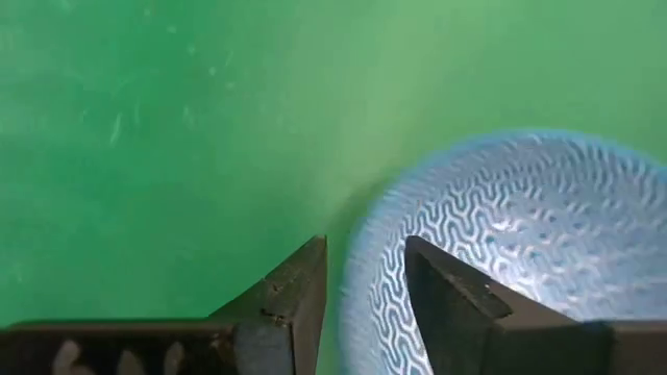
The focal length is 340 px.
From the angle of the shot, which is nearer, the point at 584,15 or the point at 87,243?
the point at 87,243

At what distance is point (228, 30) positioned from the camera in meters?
0.154

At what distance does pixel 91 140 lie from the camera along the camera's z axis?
140 mm

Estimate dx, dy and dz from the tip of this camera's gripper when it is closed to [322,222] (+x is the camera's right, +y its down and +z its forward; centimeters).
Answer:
(-1.6, -0.5, 4.2)

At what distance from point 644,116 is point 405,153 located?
0.136 metres

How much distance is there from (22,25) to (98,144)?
59 mm

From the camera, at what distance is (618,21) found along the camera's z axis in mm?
183

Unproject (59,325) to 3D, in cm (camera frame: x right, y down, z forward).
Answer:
(-2.9, 1.4, 3.5)

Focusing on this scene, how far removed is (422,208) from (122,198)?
0.122 m

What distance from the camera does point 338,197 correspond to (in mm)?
154

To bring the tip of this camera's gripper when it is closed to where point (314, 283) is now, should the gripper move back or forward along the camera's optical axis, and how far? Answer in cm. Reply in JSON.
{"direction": "back", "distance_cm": 3.3}

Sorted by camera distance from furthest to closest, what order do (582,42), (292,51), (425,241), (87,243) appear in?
1. (582,42)
2. (292,51)
3. (87,243)
4. (425,241)

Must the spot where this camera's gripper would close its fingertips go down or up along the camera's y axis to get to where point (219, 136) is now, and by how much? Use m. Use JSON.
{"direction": "up", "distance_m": 0.043}

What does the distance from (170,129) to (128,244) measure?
0.051 metres

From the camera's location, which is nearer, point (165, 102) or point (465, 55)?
point (165, 102)

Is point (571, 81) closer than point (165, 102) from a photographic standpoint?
No

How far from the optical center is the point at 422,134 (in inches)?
6.40

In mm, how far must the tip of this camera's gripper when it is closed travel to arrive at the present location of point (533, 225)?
61

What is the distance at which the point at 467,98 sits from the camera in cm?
16.8

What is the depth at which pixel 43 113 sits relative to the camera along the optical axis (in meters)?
0.138

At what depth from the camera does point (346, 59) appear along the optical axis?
16.1 centimetres

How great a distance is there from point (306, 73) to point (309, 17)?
0.028 metres

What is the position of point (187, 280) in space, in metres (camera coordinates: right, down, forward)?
(-0.062, 0.038, 0.141)

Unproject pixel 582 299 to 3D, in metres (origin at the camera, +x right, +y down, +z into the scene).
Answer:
(0.086, 0.038, 0.117)

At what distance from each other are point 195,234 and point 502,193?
12.2 cm

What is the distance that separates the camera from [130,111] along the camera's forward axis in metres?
0.144

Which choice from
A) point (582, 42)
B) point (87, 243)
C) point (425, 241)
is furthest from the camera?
point (582, 42)
